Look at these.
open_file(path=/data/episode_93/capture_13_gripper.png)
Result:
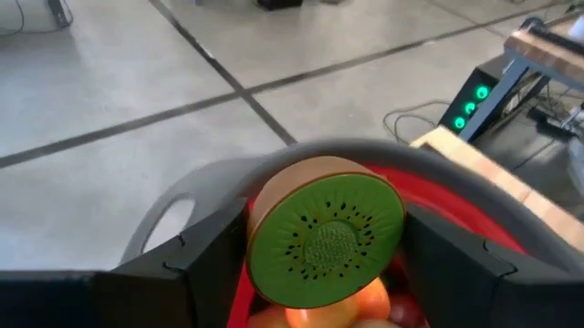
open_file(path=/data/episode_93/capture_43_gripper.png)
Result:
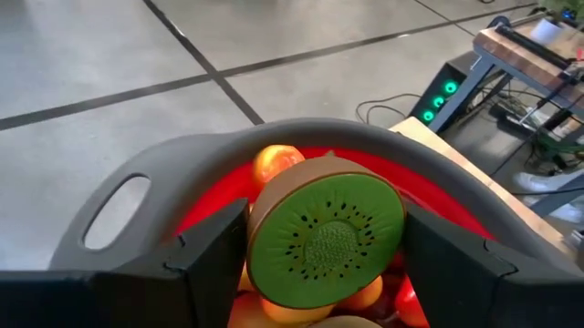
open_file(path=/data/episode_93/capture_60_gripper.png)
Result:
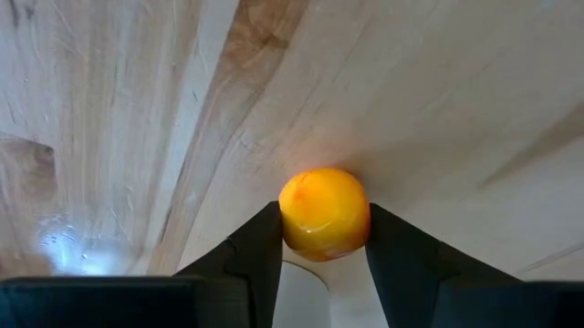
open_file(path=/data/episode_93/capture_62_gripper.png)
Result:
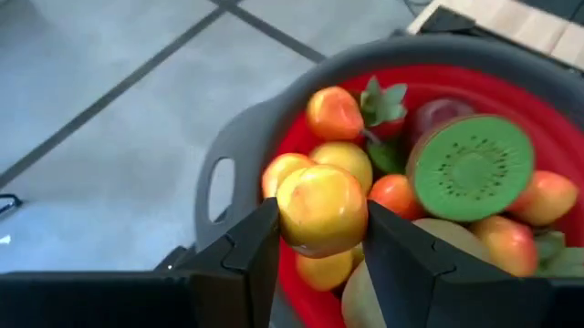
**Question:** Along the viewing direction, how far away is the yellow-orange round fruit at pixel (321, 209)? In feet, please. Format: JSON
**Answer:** {"answer_ft": 0.3}

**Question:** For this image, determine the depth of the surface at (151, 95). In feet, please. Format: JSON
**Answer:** {"answer_ft": 5.0}

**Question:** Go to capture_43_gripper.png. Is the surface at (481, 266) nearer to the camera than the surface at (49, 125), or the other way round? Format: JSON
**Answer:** {"answer": "surface at (481, 266)"}

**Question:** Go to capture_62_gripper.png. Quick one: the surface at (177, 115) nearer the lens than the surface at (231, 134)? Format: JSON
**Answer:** {"answer": false}

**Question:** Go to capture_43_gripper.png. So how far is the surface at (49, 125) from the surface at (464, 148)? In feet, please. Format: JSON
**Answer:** {"answer_ft": 7.4}

